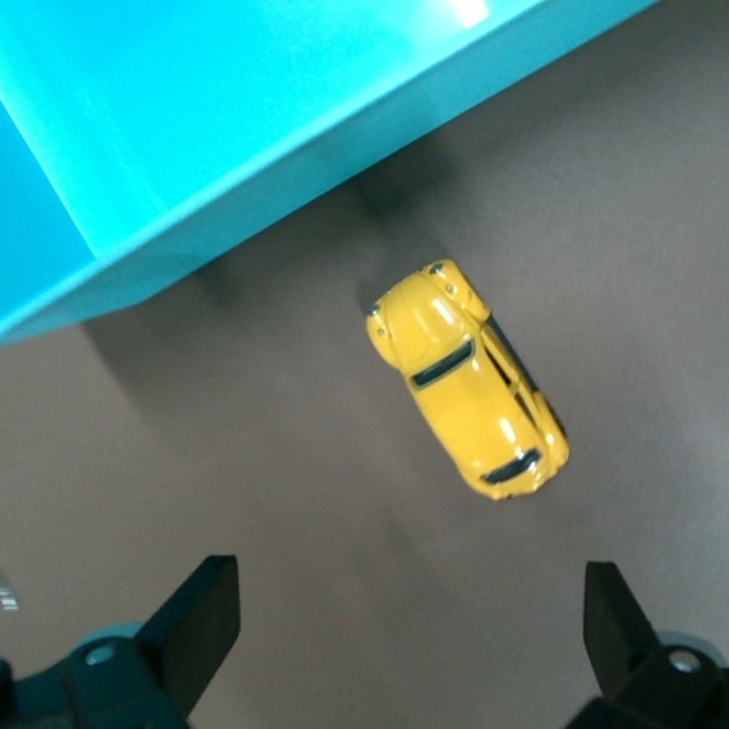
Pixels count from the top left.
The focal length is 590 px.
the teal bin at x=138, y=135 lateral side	left
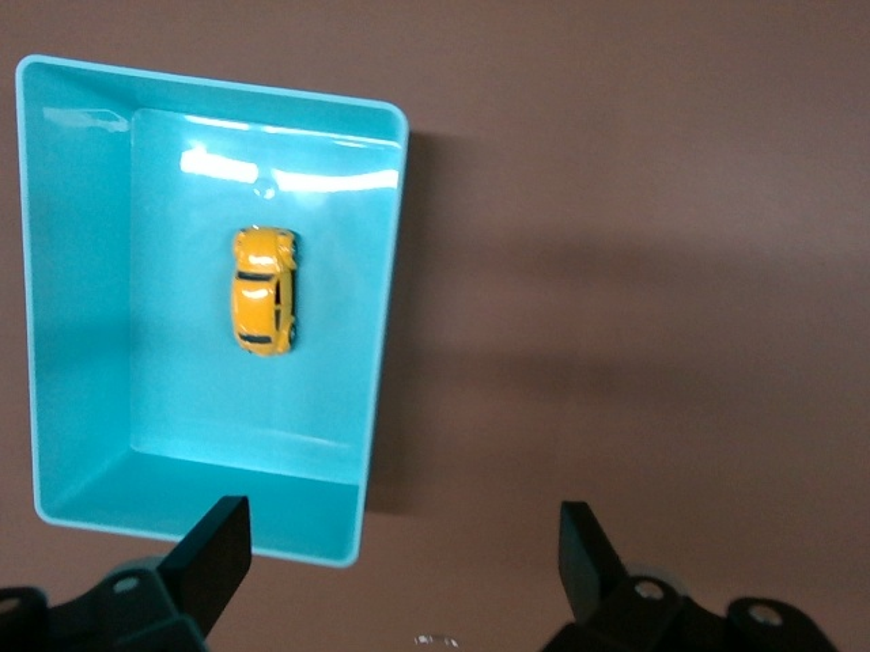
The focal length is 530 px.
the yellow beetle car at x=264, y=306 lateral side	left
